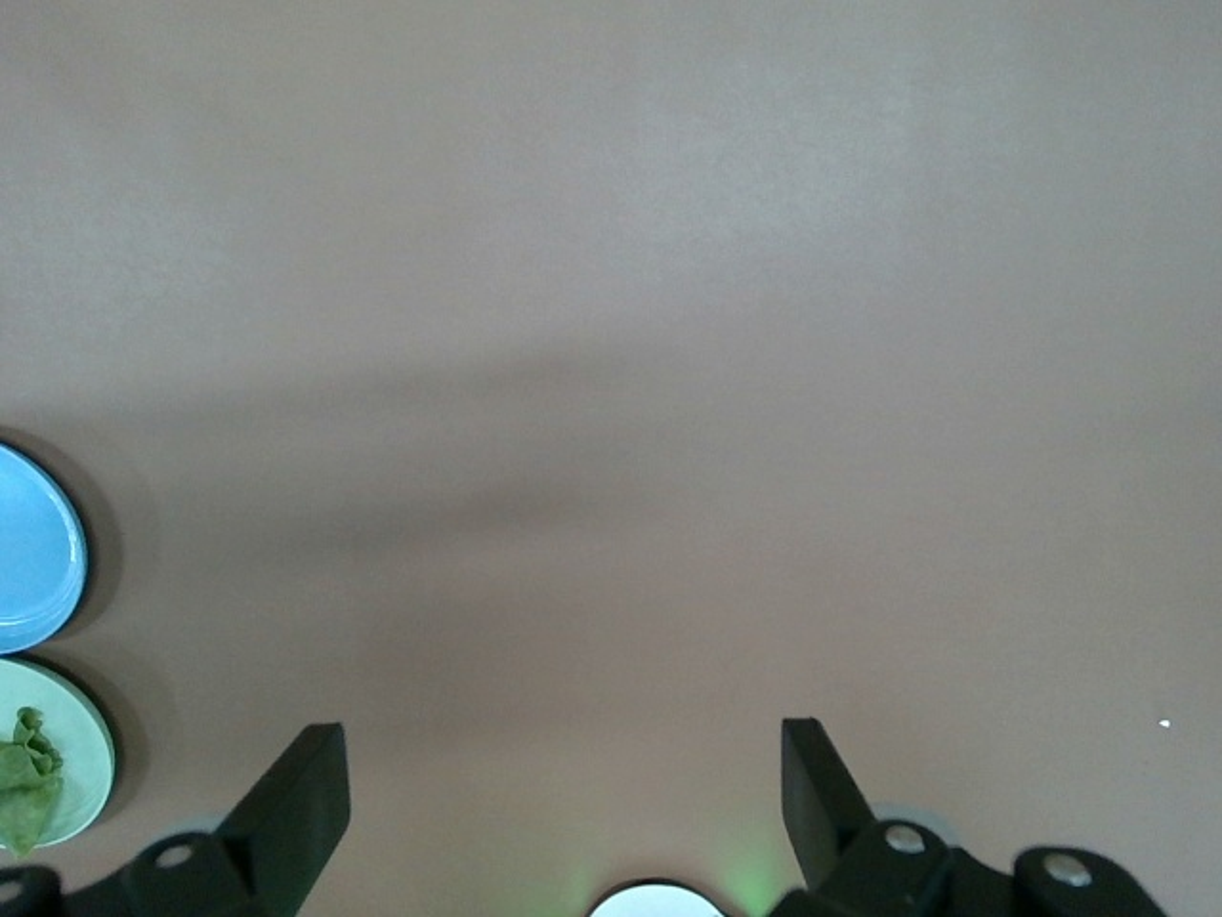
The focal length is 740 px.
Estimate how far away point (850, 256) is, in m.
0.555
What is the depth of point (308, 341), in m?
0.582
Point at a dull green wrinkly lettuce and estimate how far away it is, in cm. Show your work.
Position in the image: (31, 765)
Edges: (31, 709), (31, 849)
Apparent span = 849 - 709 = 140 px
Real span ~ 12.5 cm
Depth = focal length * real span / apparent span = 740 * 12.5 / 140 = 66.1 cm
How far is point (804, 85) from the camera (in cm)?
52.6
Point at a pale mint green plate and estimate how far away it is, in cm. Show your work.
Position in the image: (73, 725)
Edges: (34, 663), (85, 825)
Apparent span = sqrt((85 - 34)**2 + (825 - 663)**2) = 170 px
Real span ~ 15.8 cm
Depth = focal length * real span / apparent span = 740 * 15.8 / 170 = 68.8 cm
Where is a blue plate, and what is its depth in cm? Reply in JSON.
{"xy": [44, 562], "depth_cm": 62.4}
